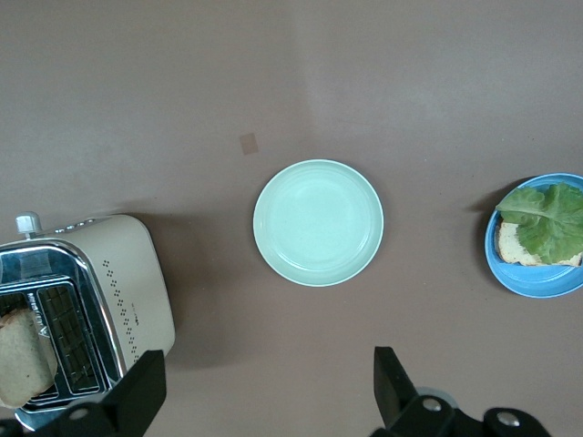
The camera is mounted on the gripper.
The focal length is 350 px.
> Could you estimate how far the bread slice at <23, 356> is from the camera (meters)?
0.407 meters
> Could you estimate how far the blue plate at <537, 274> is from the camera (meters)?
0.565 meters
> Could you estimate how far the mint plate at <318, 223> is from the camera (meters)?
0.558 meters
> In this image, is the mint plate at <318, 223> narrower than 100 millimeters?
no
